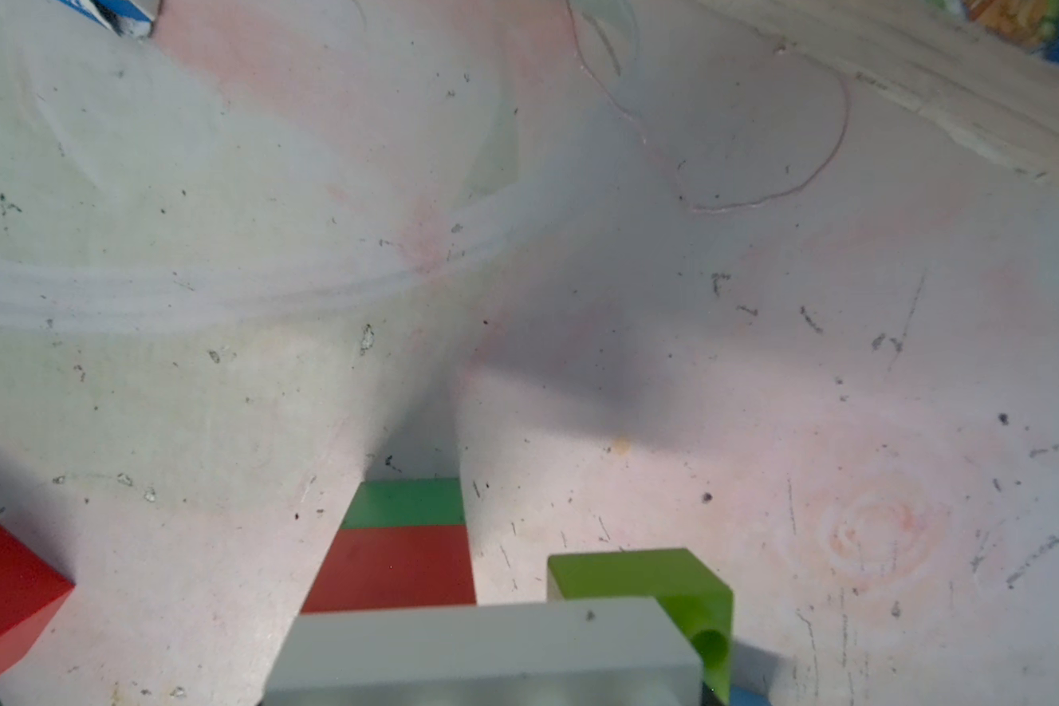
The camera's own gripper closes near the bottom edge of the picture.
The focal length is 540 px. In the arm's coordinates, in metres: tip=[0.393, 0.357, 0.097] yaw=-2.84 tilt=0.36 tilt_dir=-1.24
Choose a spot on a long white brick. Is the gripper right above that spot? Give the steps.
Long white brick: at (487, 672)
Going straight down, the gripper lands at: (476, 704)
Error right in the picture ≈ 0.002 m
Error up in the picture ≈ 0.019 m
Picture right, in the arm's axes = (cos(yaw), sin(yaw)) = (cos(-2.84), sin(-2.84)) = (-0.955, -0.297)
Picture up, in the arm's axes = (-sin(yaw), cos(yaw)) = (0.297, -0.955)
Move = error right · picture right + error up · picture up = 0.002 · (-0.955, -0.297) + 0.019 · (0.297, -0.955) = (0.004, -0.019) m
Target = tip + move = (0.393, 0.357) + (0.004, -0.019) = (0.397, 0.338) m
Length of the move = √(0.004² + (-0.019)²) = 0.019 m
Lined up (within 0.02 m)? 0.019 < 0.02, so yes
